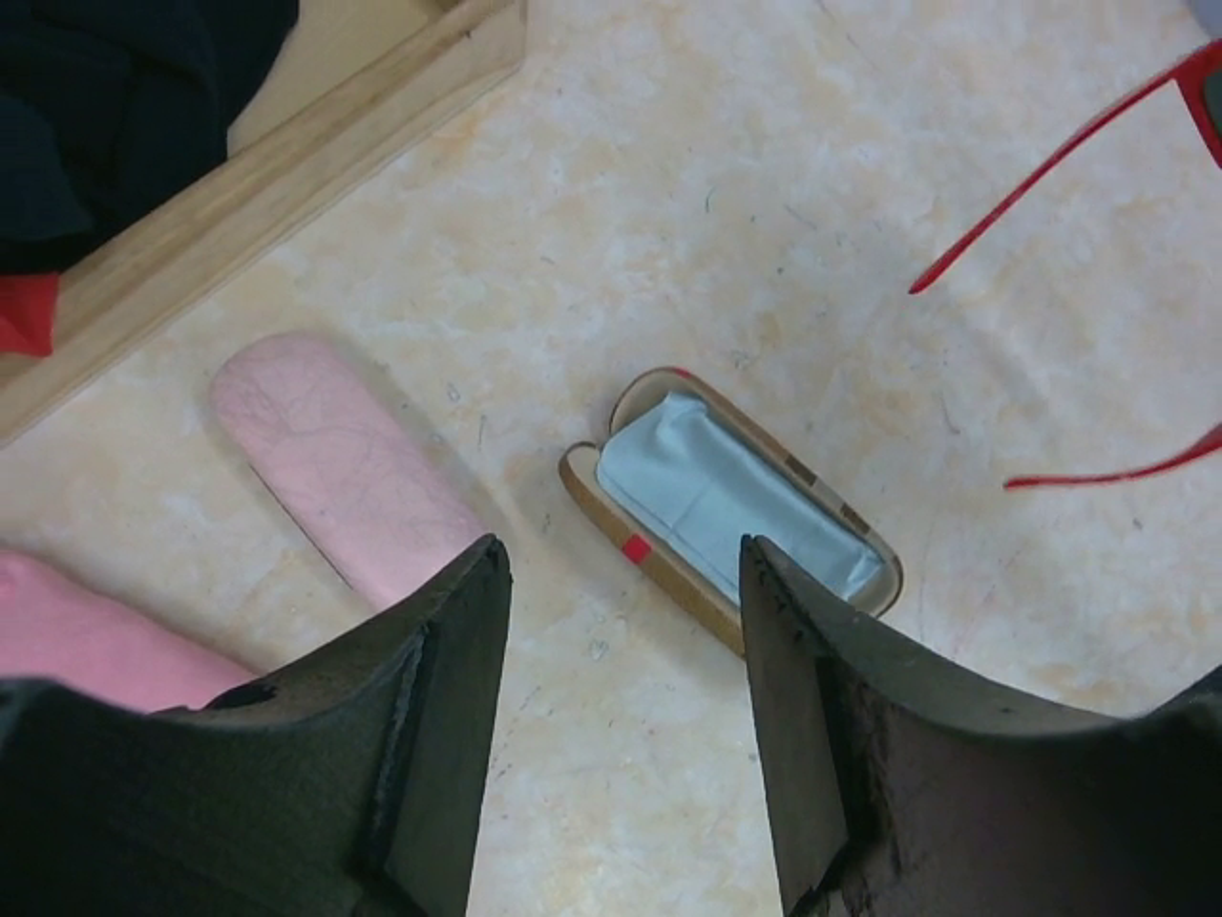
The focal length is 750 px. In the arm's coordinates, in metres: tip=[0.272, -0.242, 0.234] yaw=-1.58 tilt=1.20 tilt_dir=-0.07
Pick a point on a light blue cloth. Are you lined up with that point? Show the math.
Light blue cloth: at (676, 469)
Spot straight below the gripper: (560, 643)
Gap right in the picture ≈ 0.051 m
Gap up in the picture ≈ 0.080 m
Picture right, in the arm's axes = (cos(yaw), sin(yaw)) = (cos(-1.58), sin(-1.58)) = (-0.009, -1.000)
Picture up, in the arm's axes = (-sin(yaw), cos(yaw)) = (1.000, -0.009)
Move = gap right × picture right + gap up × picture up = 0.051 × (-0.009, -1.000) + 0.080 × (1.000, -0.009) = (0.080, -0.052) m
Target = tip + move = (0.272, -0.242) + (0.080, -0.052) = (0.352, -0.294) m
Length of the move = √(0.080² + (-0.052)²) = 0.095 m
Lined up (within 0.02 m)? 0.095 ≥ 0.02, so no
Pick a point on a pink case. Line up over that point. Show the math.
Pink case: at (340, 467)
Spot straight below the gripper: (560, 643)
Gap right in the picture ≈ -0.100 m
Gap up in the picture ≈ 0.069 m
Picture right, in the arm's axes = (cos(yaw), sin(yaw)) = (cos(-1.58), sin(-1.58)) = (-0.009, -1.000)
Picture up, in the arm's axes = (-sin(yaw), cos(yaw)) = (1.000, -0.009)
Move = gap right × picture right + gap up × picture up = -0.100 × (-0.009, -1.000) + 0.069 × (1.000, -0.009) = (0.070, 0.099) m
Target = tip + move = (0.272, -0.242) + (0.070, 0.099) = (0.342, -0.143) m
Length of the move = √(0.070² + 0.099²) = 0.121 m
Lined up to begin with (within 0.02 m)? 0.121 ≥ 0.02, so no
